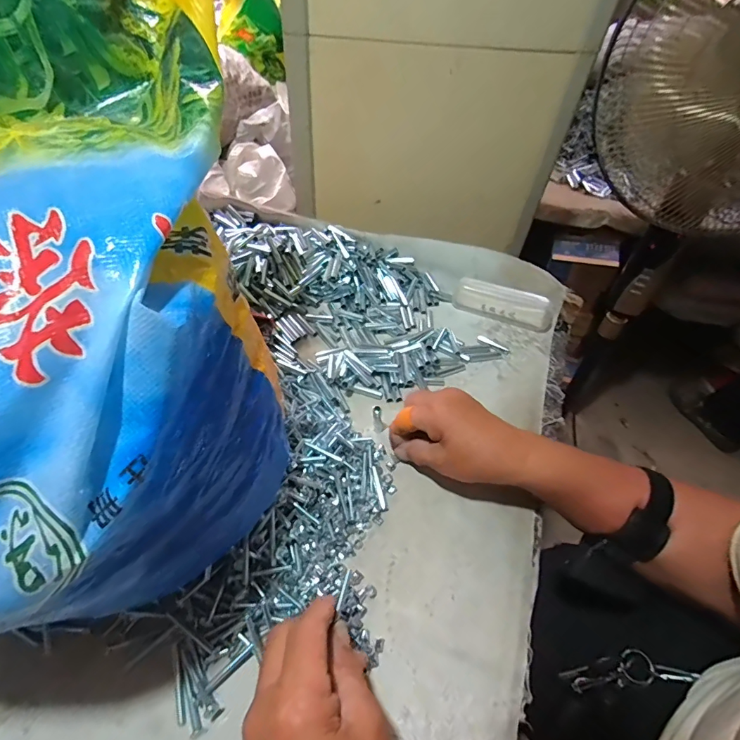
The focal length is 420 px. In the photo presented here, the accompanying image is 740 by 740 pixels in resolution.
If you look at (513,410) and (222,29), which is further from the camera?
(222,29)

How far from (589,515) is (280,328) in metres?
0.438

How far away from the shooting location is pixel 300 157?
0.741 metres

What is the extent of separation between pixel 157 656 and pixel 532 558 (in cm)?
34.3

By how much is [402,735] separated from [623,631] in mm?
258

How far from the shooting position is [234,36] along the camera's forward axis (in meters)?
1.383

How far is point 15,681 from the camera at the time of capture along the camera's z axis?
328 mm

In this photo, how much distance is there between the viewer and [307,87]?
647 mm

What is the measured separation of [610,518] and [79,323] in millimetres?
422

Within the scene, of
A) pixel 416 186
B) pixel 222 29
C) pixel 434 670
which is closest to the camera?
pixel 434 670

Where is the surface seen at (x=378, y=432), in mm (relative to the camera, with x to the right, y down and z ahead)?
(10, 75, 495)

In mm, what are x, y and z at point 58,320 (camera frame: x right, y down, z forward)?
(-134, -21, 179)

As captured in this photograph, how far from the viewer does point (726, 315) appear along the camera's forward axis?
52.03 inches

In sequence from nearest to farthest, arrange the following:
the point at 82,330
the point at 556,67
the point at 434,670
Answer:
the point at 82,330 < the point at 434,670 < the point at 556,67

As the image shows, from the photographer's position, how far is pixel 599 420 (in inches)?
54.55

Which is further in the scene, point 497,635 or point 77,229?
point 497,635

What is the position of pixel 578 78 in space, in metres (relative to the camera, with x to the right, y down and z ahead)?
(0.323, -0.452, 0.644)

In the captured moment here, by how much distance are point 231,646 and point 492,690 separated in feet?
0.702

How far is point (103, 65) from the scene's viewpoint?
305 mm

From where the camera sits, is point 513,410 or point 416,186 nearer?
point 513,410

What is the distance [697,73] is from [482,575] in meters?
0.756

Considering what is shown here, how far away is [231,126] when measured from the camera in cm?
106.4

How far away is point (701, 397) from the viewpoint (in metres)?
1.459
